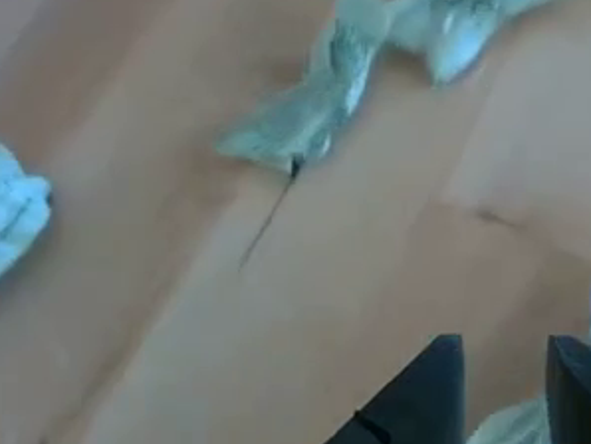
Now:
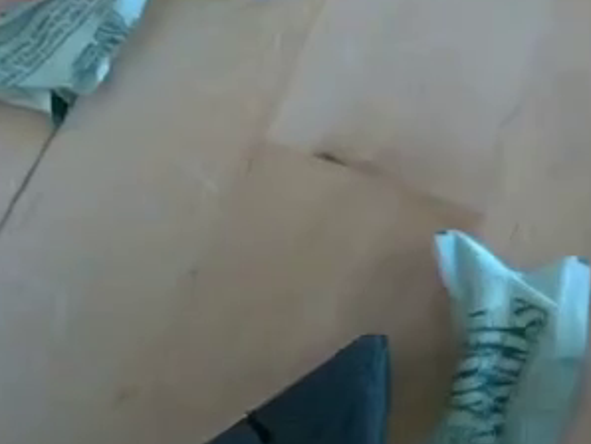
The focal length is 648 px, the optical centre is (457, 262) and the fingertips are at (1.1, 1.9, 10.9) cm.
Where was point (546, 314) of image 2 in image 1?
out of view
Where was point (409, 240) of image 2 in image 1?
[546, 283]
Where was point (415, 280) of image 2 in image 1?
[549, 314]
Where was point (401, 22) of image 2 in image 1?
[545, 115]
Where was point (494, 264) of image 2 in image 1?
out of view
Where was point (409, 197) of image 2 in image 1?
[547, 250]
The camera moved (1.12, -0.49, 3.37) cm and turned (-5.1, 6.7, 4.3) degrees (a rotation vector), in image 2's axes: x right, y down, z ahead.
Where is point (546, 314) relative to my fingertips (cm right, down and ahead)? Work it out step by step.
Match in image 1: out of view, so can't triangulate
Depth ≈ 10.7 cm
Right of the camera = (x - centre x) * depth / focal length = (546 - 457) * 10.7 / 648 = 1.5 cm
Down from the camera = (y - centre y) * depth / focal length = (314 - 262) * 10.7 / 648 = 0.9 cm
From the fingertips = (right, down, depth) - fingertips = (1.5, 0.9, 10.7) - (1.1, 1.9, 10.9) = (0.4, -1.0, -0.2) cm
Between the fingers? maybe
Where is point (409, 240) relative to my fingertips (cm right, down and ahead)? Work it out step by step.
Match in image 1: (546, 283)
Lens distortion: small
With the camera's turn undone = (546, 283) rotated by (5.1, -6.7, -4.3) degrees = (469, 221)
Disparity in x = 469 - 409 = 60 px
Pixels from centre = 469 - 457 = 12 px
Depth = (focal length * move right - pixels from centre * move ahead) / disparity = (648 * 1.12 - 12 * 3.37) / 60 = (725.76 - 40.44) / 60 = 685.32 / 60 = 11.4 cm
Right of the camera = (x - centre x) * depth / focal length = (409 - 457) * 11.4 / 648 = -0.8 cm
Down from the camera = (y - centre y) * depth / focal length = (240 - 262) * 11.4 / 648 = -0.4 cm
From the fingertips = (right, down, depth) - fingertips = (-0.8, -0.4, 11.4) - (1.1, 1.9, 10.9) = (-1.9, -2.3, 0.5) cm
Between the fingers? no
